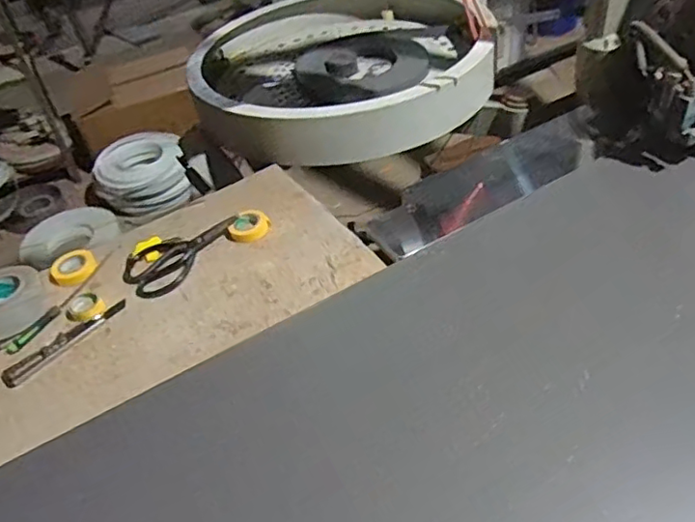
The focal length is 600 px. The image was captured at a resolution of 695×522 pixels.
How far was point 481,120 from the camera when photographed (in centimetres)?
127.8

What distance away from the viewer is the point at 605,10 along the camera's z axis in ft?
3.33

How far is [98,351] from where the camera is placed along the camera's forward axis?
2.698 ft

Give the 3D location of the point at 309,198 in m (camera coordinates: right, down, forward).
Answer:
(-0.063, -0.103, 1.000)

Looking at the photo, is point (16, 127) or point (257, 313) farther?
point (16, 127)

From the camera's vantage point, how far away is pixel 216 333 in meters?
0.83

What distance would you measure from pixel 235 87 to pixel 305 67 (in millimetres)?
170

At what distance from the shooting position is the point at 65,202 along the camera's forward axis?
2.56 m

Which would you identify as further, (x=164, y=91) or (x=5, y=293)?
(x=164, y=91)

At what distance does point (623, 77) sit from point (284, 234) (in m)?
0.66

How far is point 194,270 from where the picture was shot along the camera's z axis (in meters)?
0.92

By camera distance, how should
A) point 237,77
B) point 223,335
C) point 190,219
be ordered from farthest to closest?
point 237,77 > point 190,219 > point 223,335

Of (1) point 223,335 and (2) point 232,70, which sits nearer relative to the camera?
(1) point 223,335

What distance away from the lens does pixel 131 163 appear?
95.47 inches

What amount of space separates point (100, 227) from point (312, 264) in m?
1.77

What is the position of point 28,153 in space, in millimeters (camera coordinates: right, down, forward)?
(-1351, -456, 2555)

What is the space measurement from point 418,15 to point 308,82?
36.0 cm

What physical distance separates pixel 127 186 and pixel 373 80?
1.47m

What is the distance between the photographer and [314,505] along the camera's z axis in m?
0.91

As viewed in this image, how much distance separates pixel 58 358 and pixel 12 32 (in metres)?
2.02

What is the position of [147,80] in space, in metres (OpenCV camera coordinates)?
(-0.881, -0.792, 2.653)

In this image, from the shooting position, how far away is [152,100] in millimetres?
2675

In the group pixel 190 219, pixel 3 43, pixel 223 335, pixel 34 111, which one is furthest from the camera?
pixel 34 111
